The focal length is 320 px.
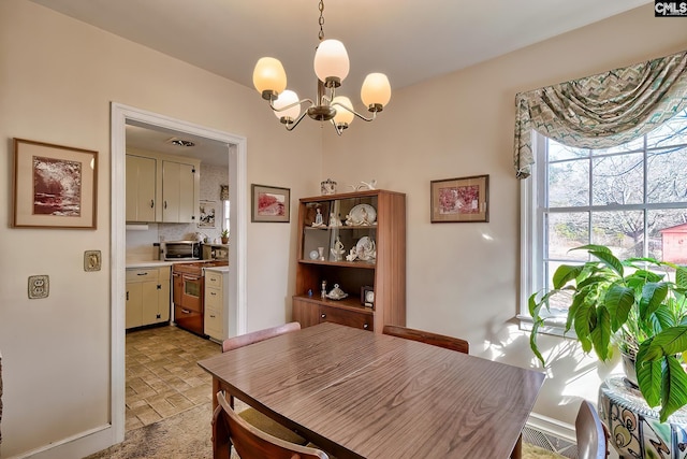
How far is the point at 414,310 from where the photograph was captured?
8.93 feet

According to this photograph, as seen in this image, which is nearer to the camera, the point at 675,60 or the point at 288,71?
the point at 675,60

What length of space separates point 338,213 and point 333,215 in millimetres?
64

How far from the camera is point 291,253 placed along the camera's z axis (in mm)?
3148

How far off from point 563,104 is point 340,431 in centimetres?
220

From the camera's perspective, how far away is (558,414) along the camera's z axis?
2.04 metres

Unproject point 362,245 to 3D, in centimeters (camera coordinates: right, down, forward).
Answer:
(17, 14, 283)

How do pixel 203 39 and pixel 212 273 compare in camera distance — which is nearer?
pixel 203 39

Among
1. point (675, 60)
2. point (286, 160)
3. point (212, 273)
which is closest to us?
point (675, 60)

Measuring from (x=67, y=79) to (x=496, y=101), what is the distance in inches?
110

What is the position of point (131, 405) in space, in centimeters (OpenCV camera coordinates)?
(-166, 138, 248)

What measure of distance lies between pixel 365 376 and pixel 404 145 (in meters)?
2.09

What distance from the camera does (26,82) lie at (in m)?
1.75

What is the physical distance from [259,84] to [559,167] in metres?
1.99

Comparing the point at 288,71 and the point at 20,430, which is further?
the point at 288,71

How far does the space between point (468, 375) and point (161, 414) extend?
2.29m

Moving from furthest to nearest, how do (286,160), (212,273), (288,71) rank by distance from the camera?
(212,273) → (286,160) → (288,71)

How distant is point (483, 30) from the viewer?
2.00m

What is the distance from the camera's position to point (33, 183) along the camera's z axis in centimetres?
177

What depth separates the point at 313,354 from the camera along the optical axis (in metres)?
1.55

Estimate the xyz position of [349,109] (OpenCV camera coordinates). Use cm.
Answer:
(3, -61, 160)

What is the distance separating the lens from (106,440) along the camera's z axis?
1.99m

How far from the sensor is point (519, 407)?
1.07m
